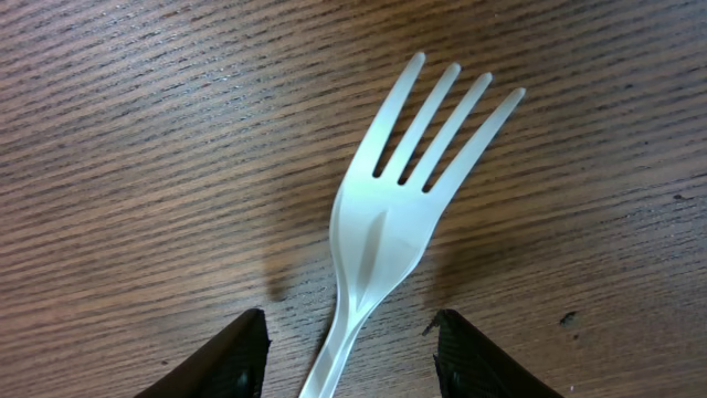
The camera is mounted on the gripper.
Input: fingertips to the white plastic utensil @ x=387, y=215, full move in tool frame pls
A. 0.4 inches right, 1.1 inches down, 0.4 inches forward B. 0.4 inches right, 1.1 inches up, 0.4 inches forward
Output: B. 0.4 inches right, 1.1 inches up, 0.4 inches forward
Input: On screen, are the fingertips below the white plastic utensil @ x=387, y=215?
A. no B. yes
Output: B. yes
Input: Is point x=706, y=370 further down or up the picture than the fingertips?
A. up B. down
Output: B. down
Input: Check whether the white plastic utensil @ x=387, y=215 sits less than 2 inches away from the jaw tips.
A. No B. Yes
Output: B. Yes
